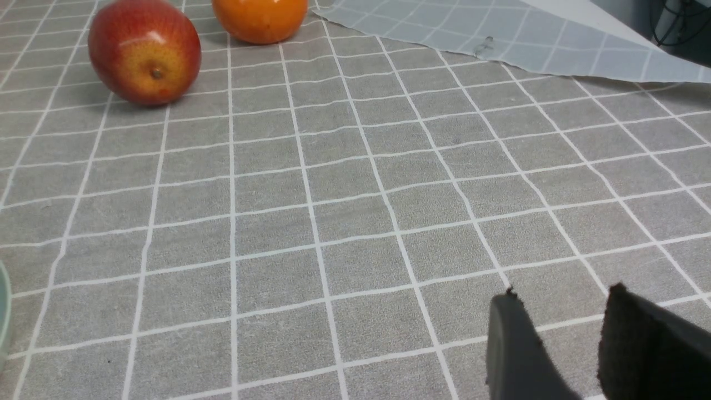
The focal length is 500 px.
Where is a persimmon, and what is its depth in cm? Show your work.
Position in the image: (260, 19)
Opposite edges: (220, 22), (302, 22)
Apparent size = 302 - 220 = 82 px
Physical size ~ 7.5 cm
Depth = focal length * physical size / apparent size = 500 * 7.5 / 82 = 45.7 cm
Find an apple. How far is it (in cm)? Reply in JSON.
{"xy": [145, 53], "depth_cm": 36.0}
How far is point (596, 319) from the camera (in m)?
0.252
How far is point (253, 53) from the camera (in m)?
0.476
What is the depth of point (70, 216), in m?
0.313
